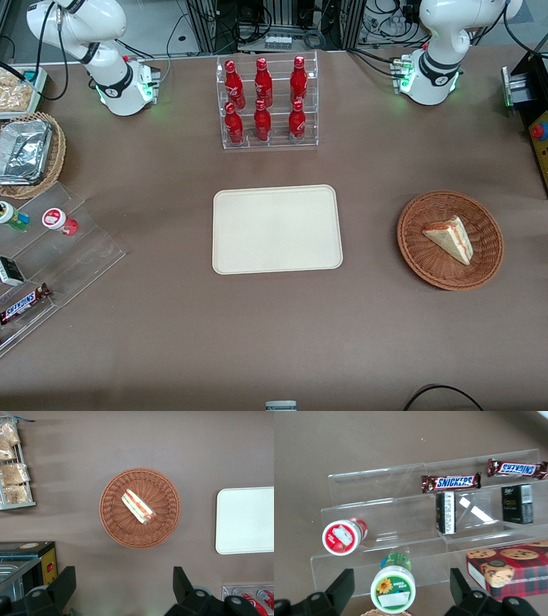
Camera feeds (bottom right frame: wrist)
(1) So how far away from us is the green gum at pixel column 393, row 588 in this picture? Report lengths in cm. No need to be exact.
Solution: ~20 cm.
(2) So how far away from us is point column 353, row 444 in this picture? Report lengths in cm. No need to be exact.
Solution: ~41 cm.
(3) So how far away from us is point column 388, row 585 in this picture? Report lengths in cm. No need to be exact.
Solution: ~20 cm.
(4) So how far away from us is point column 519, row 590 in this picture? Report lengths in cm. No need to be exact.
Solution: ~21 cm.
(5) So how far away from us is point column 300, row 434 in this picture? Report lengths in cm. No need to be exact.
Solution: ~40 cm.
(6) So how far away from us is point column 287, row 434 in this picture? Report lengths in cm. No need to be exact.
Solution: ~40 cm.
